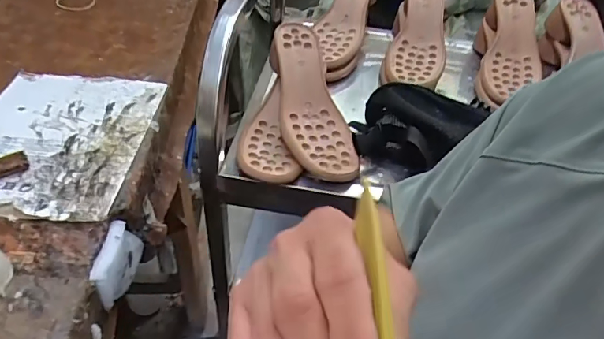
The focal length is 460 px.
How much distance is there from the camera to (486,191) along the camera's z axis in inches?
12.06

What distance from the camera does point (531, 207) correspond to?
27.5 cm

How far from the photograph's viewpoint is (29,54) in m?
0.784

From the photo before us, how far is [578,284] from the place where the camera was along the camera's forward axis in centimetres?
23.5

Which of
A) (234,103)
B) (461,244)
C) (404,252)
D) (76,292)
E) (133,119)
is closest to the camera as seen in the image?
(461,244)

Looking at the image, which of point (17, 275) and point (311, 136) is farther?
point (311, 136)

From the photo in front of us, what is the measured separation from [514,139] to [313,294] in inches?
7.75

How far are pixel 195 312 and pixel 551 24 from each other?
3.271 ft

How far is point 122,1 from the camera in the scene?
3.126 feet

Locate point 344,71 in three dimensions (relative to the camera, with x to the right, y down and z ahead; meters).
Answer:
(0.069, -0.160, 0.742)

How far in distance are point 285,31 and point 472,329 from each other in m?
0.473

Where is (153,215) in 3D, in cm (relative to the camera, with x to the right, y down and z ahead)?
(-20.6, 6.4, 63.1)

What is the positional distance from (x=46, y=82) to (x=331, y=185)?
1.633ft

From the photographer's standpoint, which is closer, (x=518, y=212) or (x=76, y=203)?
(x=518, y=212)

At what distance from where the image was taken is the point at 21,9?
906mm

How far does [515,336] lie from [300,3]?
4.515ft

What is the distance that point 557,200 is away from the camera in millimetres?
263

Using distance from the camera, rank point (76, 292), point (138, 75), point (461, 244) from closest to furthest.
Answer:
point (461, 244)
point (76, 292)
point (138, 75)

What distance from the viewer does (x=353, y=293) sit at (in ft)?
0.543

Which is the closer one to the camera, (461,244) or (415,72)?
(461,244)

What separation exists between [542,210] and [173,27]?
0.801m

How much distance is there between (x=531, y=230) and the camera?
0.270 m

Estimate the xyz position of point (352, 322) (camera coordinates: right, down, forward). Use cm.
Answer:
(1.8, 5.4, 16.1)
